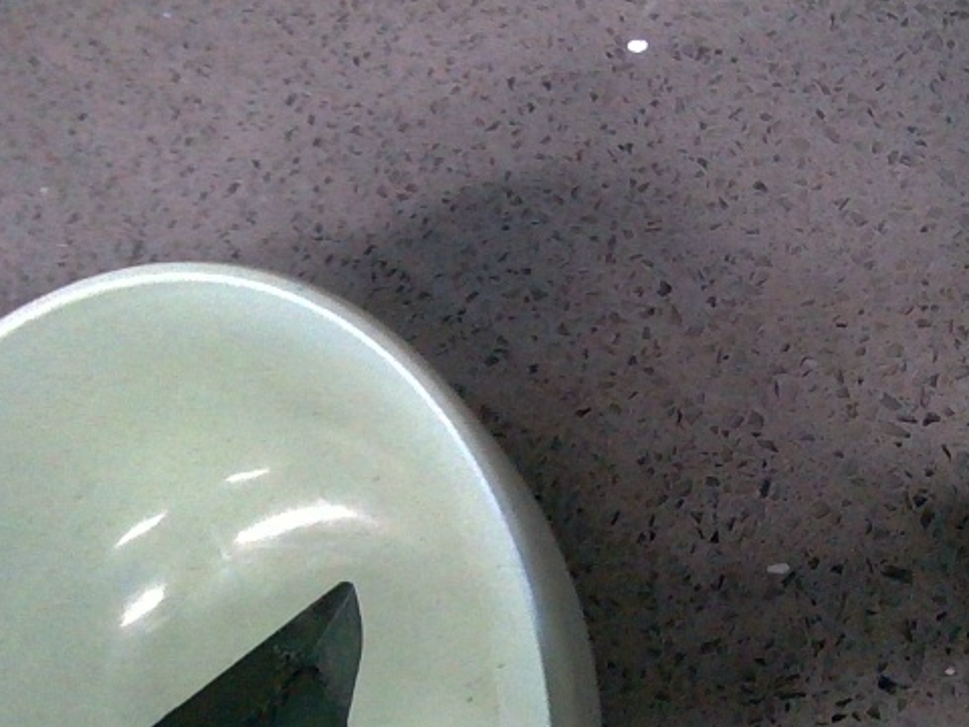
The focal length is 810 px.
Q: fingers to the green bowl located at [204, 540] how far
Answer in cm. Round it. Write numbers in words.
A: ten centimetres
